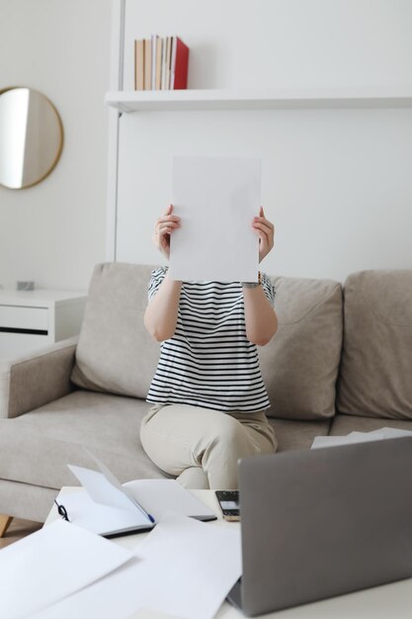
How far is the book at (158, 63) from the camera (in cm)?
255.3
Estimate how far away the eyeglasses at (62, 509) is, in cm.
106.2
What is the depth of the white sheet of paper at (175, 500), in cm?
113.3
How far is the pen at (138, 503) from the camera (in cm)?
104.7
